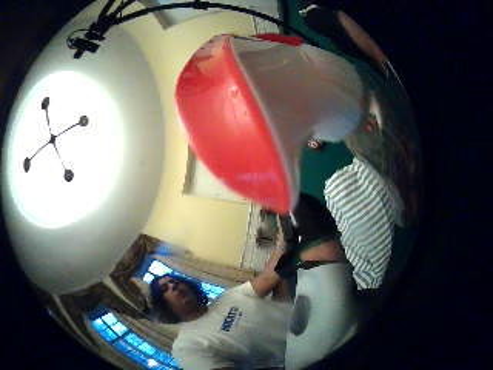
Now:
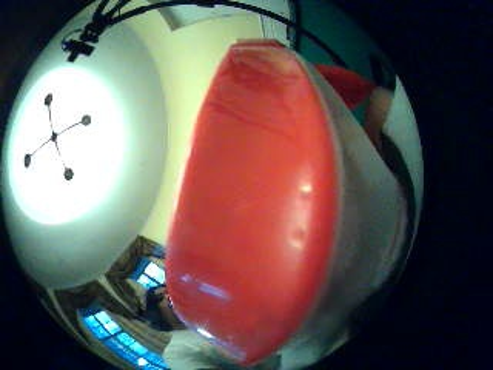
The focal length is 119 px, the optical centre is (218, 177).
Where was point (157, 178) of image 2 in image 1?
[157, 176]
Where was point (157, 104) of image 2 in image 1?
[153, 103]
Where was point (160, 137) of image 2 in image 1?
[158, 136]
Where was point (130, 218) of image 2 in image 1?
[131, 217]
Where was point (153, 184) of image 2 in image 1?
[153, 183]
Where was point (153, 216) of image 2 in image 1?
[154, 215]
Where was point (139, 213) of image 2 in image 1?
[140, 212]
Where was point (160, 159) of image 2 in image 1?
[159, 158]
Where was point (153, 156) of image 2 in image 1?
[151, 155]
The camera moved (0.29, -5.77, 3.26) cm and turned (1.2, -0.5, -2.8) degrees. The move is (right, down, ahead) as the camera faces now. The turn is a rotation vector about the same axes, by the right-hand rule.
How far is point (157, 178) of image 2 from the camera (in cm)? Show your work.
In image 1: (157, 176)
Lens distortion: small
With the camera's turn undone = (157, 176) rotated by (-1.2, 0.5, 2.8) degrees = (158, 176)
Shift in y = 176 − 178 = -2 px, too small to triangulate
Depth ≈ 338.5 cm
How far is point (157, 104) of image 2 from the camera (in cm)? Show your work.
In image 1: (153, 103)
Lens distortion: too large to triangulate
Depth ≈ 276.8 cm
